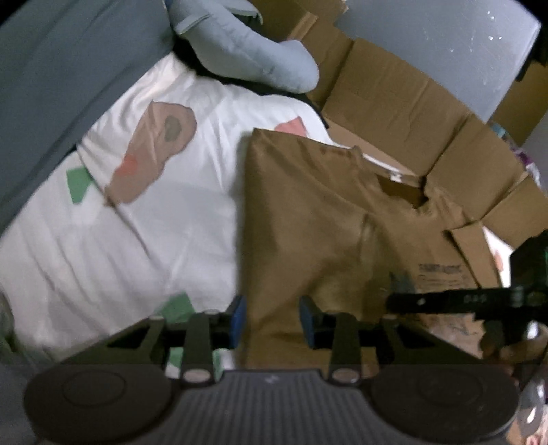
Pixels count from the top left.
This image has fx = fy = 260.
* **extra depth of the spot at (247, 85) over the spot at (152, 85):** 6.5 cm.
* **closer to camera (the spot at (133, 297) vs the brown T-shirt at (308, 212)):** The spot at (133, 297).
* **the grey-blue curved cushion at (247, 50) distance from viewpoint:** 26.9 cm.
* **the spot at (405, 267) or the spot at (132, 220) nearer camera:** The spot at (132, 220).
